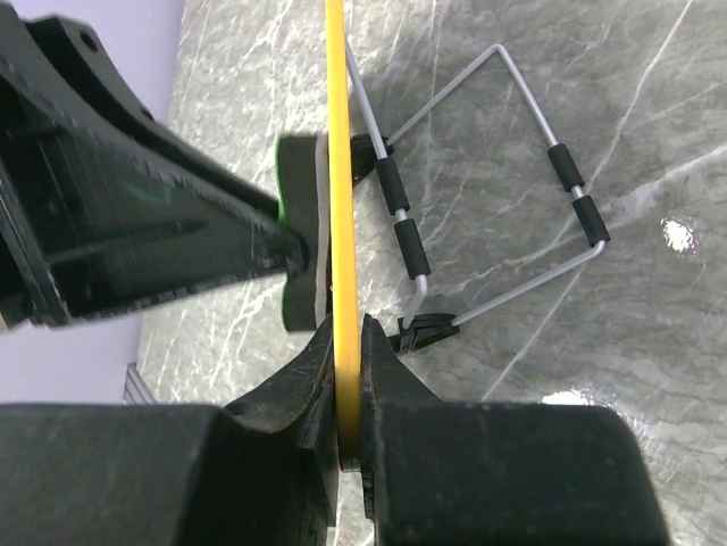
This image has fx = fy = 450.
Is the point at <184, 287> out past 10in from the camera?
no
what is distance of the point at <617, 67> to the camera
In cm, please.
23.3cm
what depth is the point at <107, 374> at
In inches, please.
32.2in
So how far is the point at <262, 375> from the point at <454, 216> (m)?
0.291m
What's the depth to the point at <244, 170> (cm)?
53.2cm
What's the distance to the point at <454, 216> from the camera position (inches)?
12.0in
